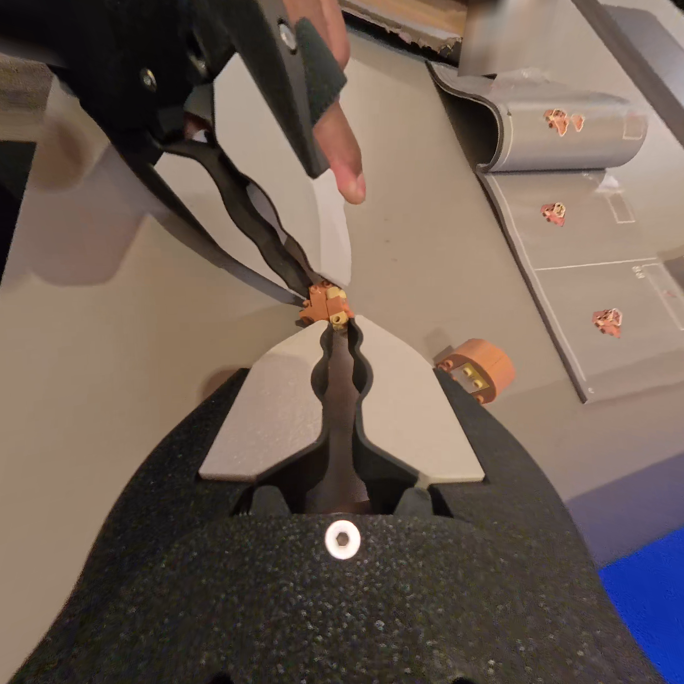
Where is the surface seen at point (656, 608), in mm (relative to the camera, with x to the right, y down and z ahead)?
(152, 129, 139)

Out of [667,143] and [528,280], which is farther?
[667,143]

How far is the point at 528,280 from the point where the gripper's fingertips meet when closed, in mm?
150

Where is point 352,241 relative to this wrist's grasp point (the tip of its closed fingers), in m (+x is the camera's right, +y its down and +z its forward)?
(0.007, -0.060, 0.055)

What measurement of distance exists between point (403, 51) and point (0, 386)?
0.42 meters

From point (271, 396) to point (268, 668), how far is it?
0.06 meters

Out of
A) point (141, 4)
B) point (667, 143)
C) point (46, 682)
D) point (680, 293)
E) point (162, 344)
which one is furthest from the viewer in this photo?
point (667, 143)

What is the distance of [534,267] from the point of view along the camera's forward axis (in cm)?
20.8

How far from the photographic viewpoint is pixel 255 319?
0.554ft

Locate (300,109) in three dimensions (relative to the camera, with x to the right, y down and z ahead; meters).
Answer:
(-0.014, -0.076, 0.094)

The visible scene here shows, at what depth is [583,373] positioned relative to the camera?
18.2cm

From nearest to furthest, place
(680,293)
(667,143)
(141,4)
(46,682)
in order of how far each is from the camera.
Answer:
(46,682) → (141,4) → (680,293) → (667,143)

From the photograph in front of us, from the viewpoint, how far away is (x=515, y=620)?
4.1 centimetres

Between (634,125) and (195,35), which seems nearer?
(195,35)

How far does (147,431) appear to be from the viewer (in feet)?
0.46

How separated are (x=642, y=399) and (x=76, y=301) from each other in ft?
1.13

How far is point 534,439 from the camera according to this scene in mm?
166

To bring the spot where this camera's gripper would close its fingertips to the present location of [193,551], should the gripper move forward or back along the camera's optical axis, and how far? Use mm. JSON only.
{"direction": "back", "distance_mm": 96}

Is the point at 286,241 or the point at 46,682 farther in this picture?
the point at 286,241

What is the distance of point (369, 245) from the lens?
0.20m

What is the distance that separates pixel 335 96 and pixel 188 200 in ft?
0.26

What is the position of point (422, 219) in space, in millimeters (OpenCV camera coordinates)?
(60, -92, 214)

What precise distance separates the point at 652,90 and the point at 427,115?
29.9cm

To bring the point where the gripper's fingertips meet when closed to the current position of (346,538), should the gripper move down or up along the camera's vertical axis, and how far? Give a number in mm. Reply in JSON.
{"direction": "down", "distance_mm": 45}

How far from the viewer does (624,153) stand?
23.3 centimetres

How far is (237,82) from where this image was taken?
3.69 inches

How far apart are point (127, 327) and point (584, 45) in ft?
1.87
